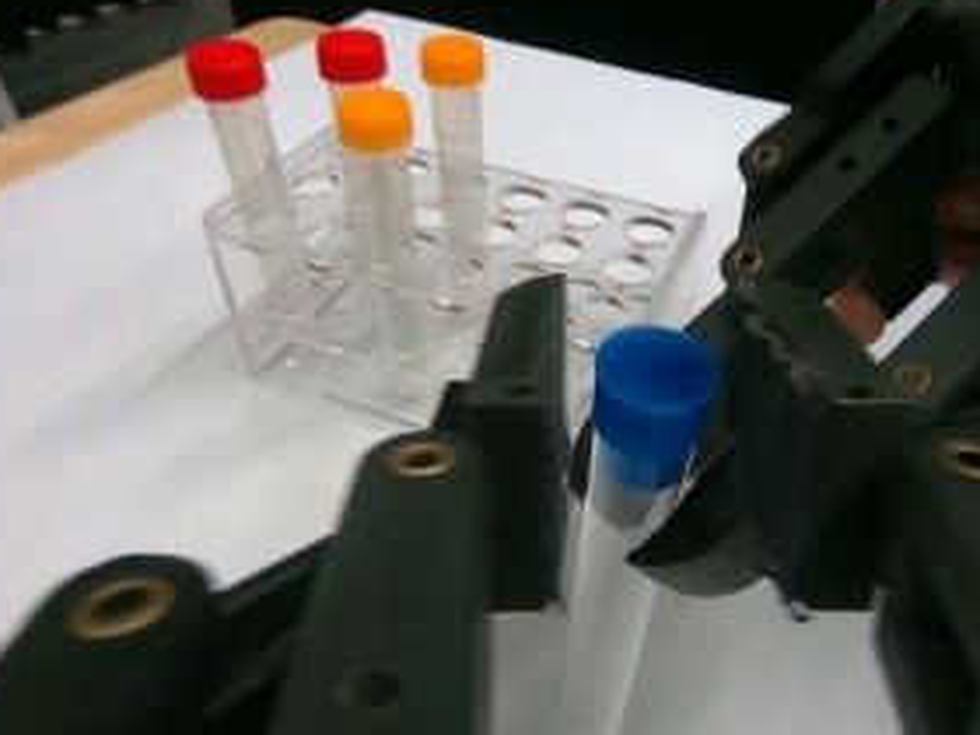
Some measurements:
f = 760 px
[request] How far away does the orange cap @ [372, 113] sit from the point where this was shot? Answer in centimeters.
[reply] Maybe 21.0 cm.
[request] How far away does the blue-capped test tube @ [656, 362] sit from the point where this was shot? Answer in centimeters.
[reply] Maybe 10.4 cm.
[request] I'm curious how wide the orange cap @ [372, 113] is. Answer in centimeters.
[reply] That'd be about 2.0 cm.
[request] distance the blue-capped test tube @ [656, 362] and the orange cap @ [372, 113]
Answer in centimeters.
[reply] It's about 14.1 cm.
